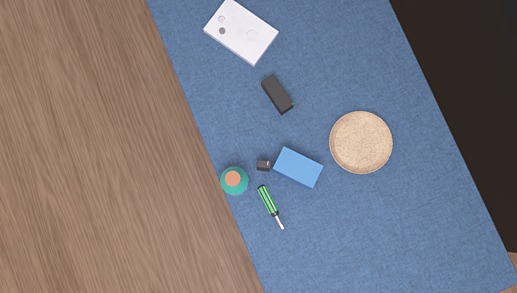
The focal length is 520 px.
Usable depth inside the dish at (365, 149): 19 mm
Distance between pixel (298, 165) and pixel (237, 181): 164 mm
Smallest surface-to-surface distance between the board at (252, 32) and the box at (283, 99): 48 mm
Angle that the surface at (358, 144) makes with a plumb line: 90 deg
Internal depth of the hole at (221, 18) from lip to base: 8 mm
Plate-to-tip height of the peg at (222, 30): 7 mm
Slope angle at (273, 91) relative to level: 1 deg
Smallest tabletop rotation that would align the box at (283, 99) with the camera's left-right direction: 56 deg
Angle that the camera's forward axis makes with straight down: 7 deg
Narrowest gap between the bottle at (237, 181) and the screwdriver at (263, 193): 20 mm
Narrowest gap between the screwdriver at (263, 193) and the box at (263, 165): 31 mm
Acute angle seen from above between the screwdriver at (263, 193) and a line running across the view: 62 deg
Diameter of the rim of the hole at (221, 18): 17 mm
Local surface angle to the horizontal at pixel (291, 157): 0 deg
